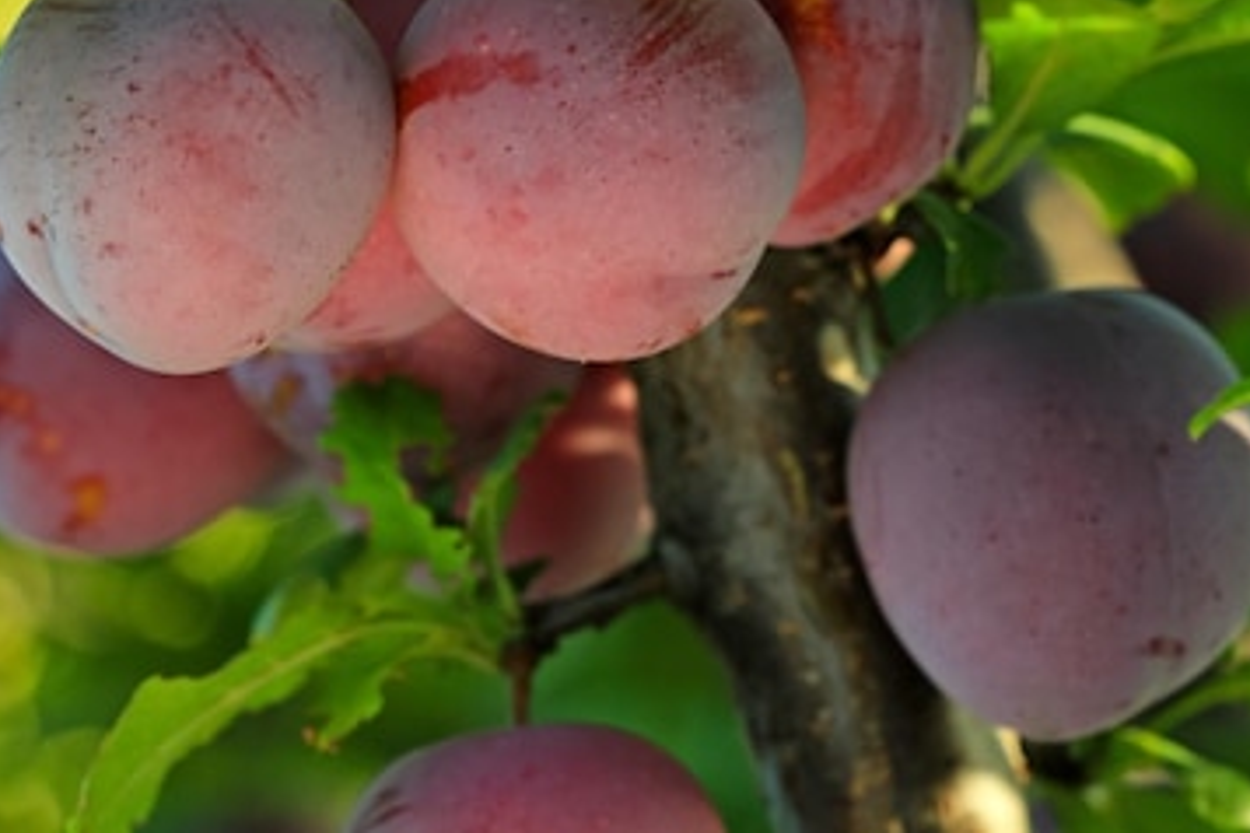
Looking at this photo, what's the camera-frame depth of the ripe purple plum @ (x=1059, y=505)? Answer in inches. 21.9in.
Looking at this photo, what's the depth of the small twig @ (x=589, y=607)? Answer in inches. 23.0in.
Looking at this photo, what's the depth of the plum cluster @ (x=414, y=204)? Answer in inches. 19.8in.
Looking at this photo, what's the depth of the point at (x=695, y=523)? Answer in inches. 22.8in.
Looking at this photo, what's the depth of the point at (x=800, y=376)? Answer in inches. 22.9in.
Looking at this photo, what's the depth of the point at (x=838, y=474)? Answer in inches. 22.9in.
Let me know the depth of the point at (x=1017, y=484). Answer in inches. 21.9in.
